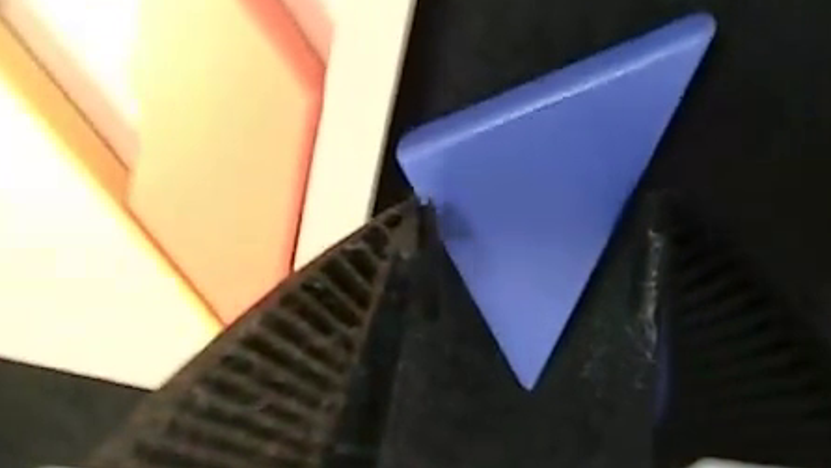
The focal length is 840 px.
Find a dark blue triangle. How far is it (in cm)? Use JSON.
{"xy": [530, 174], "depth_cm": 12.4}
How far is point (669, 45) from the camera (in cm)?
11.7
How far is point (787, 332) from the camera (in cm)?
9.8
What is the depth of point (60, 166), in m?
0.13
